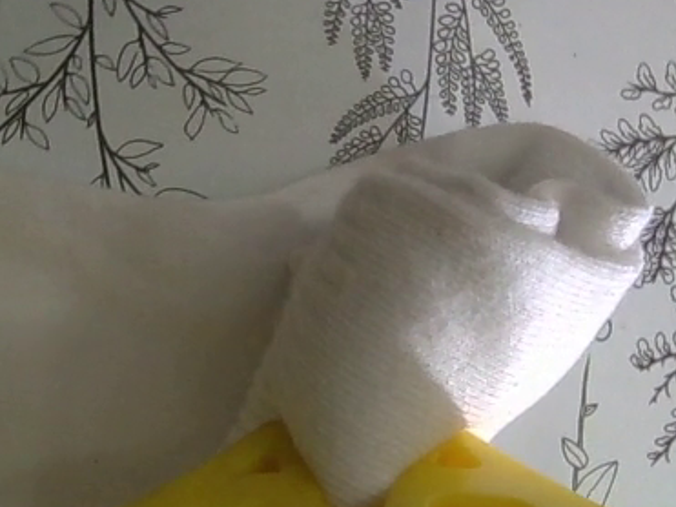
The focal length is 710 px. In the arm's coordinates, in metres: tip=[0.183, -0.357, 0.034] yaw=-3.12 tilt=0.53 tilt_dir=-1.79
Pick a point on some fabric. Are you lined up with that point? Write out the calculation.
Fabric: pixel (17, 352)
Spot straight below the gripper: (336, 428)
Offset right in the image ≈ -0.047 m
Offset up in the image ≈ 0.015 m
Image right, in the arm's axes = (cos(yaw), sin(yaw)) = (cos(-3.12), sin(-3.12)) = (-1.000, -0.022)
Image up, in the arm's axes = (-sin(yaw), cos(yaw)) = (0.022, -1.000)
Move = offset right * image right + offset up * image up = -0.047 * (-1.000, -0.022) + 0.015 * (0.022, -1.000) = (0.047, -0.014) m
Target = tip + move = (0.183, -0.357) + (0.047, -0.014) = (0.230, -0.371) m
Distance to move = sqrt(0.047^2 + (-0.014)^2) = 0.049 m
Lined up (within 0.02 m)? 0.049 >= 0.02, so no
